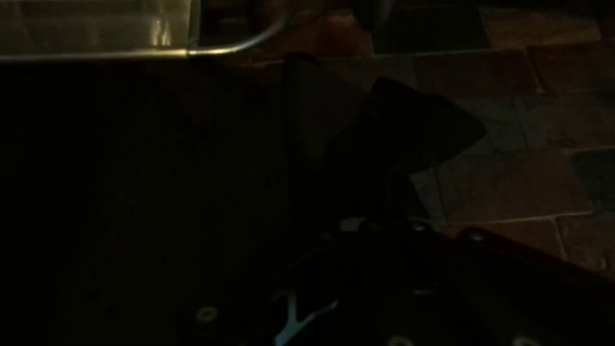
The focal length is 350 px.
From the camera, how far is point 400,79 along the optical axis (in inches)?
11.05

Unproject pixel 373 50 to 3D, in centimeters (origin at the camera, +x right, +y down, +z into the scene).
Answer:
(5.2, -10.2, 29.1)

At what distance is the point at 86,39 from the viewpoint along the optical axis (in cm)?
18.2

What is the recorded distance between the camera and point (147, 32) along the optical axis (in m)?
0.182

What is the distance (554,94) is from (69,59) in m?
0.323

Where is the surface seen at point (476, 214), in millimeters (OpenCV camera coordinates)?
(111, 27, 234)

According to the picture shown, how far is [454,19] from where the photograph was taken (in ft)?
0.991

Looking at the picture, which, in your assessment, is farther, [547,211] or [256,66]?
[256,66]

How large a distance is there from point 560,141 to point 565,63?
0.075 metres

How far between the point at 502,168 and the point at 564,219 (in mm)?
49

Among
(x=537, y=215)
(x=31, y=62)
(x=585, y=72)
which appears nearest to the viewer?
(x=31, y=62)

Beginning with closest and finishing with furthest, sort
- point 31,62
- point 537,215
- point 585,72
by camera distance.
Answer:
point 31,62
point 537,215
point 585,72

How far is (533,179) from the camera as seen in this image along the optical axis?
24.4 centimetres

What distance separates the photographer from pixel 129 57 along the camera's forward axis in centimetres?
17.6

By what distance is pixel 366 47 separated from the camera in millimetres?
292

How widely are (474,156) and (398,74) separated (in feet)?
0.287

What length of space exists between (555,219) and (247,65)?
0.248m

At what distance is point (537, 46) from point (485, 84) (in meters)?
0.063

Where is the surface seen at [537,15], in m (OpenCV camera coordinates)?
(0.196, -0.137, 0.303)

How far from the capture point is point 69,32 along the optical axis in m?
0.183

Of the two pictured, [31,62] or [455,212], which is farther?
[455,212]

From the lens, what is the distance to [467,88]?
0.276 m
